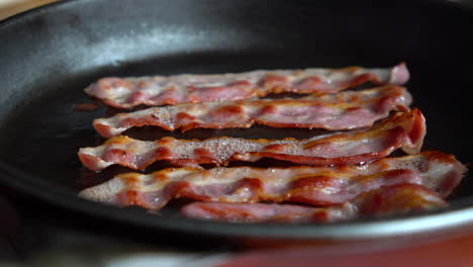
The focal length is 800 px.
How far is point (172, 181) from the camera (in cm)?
38.9
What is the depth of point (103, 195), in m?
0.380
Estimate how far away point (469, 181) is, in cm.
40.0
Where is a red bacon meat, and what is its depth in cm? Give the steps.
Position in the image: (280, 182)
Endpoints: (80, 194), (465, 170)
Size in the image = sqrt((465 - 80)^2 + (194 - 170)^2) = 386 px
Real size: about 18.5 cm
Distance = focal length * real size / size in the image = 800 * 18.5 / 386 = 38.3 cm
